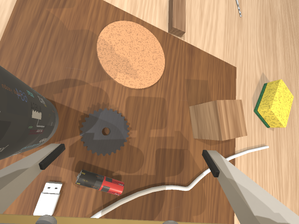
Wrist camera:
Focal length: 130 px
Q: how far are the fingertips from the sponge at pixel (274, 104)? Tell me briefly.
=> roughly 32.5 centimetres
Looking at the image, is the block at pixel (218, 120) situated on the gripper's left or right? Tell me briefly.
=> For the block at pixel (218, 120), it's right.
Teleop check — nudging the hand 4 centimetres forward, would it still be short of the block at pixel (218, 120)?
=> Yes.
